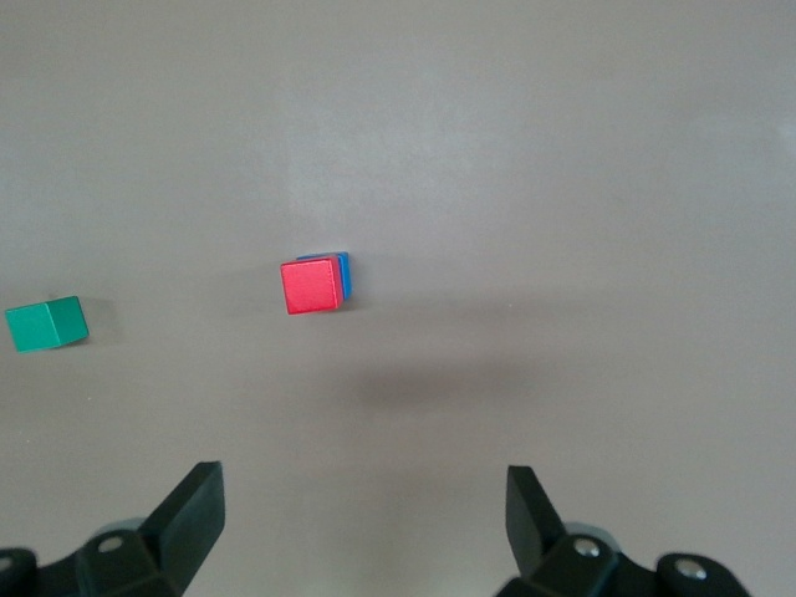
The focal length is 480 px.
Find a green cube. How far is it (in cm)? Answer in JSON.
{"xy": [51, 323], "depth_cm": 52.0}
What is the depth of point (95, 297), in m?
0.559
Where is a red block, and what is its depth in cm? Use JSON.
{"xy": [311, 280], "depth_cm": 45.3}
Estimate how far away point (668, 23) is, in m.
0.502
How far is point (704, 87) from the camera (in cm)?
51.2
